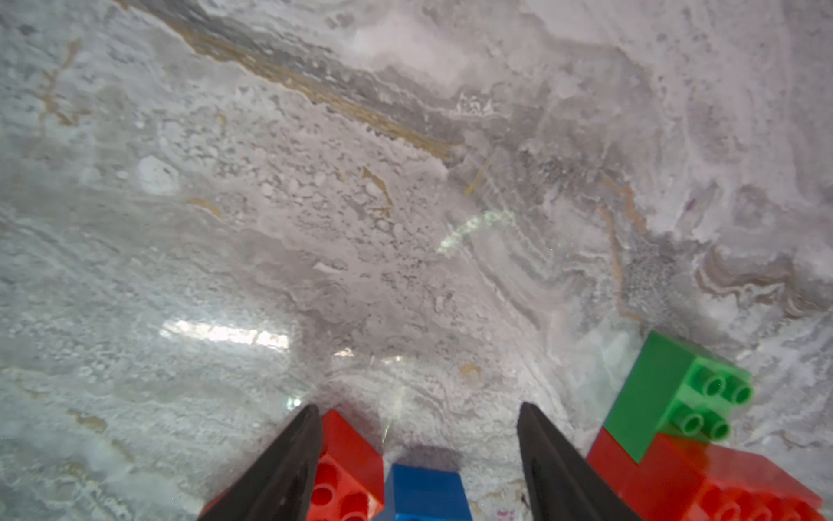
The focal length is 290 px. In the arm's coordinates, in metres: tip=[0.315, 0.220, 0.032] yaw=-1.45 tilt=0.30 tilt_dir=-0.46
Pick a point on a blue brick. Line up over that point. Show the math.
Blue brick: pixel (426, 489)
Spot straight below the gripper: (410, 382)
Offset right in the image ≈ 0.005 m
Offset up in the image ≈ -0.042 m
Image right, in the arm's axes = (cos(yaw), sin(yaw)) = (cos(-1.45), sin(-1.45)) = (0.121, -0.993)
Image up, in the arm's axes = (-sin(yaw), cos(yaw)) = (0.993, 0.121)
Move = offset right * image right + offset up * image up = 0.005 * (0.121, -0.993) + (-0.042) * (0.993, 0.121) = (-0.041, -0.010) m
Target = tip + move = (0.315, 0.220) + (-0.041, -0.010) = (0.274, 0.210) m
Length of the move = sqrt((-0.041)^2 + (-0.010)^2) = 0.042 m
Lined up before the move (within 0.02 m)? 0.042 >= 0.02, so no
